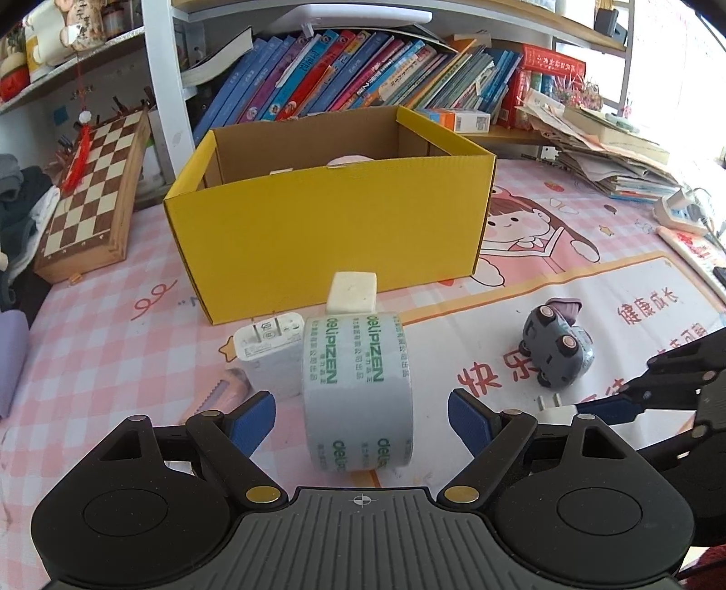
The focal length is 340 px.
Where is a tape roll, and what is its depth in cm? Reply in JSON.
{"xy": [356, 380], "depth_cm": 13.5}
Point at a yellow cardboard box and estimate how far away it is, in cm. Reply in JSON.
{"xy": [263, 242], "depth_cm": 22.5}
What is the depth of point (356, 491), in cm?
6.1
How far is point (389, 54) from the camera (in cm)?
46.0
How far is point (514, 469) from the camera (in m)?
0.071
